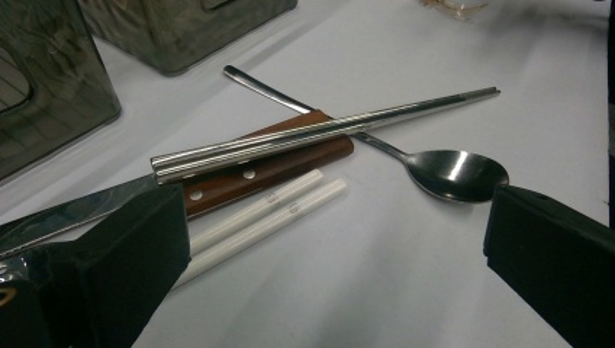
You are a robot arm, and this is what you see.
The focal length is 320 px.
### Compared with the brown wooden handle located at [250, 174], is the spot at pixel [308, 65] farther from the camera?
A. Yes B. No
A. Yes

